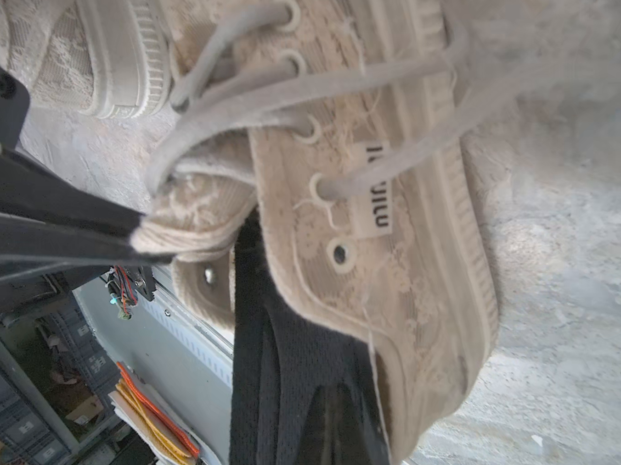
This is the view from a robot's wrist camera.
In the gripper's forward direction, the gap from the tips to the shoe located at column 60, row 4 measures 121 millimetres.
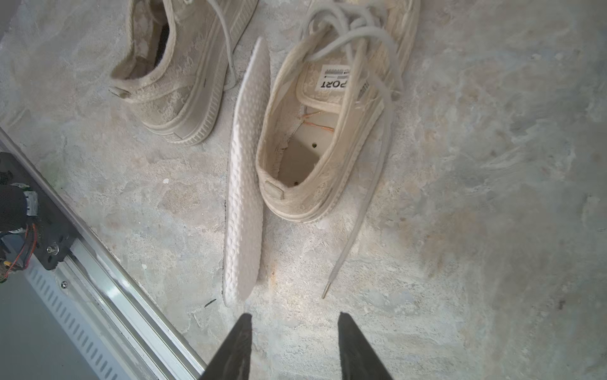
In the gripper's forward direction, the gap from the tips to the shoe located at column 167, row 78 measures 157 millimetres.
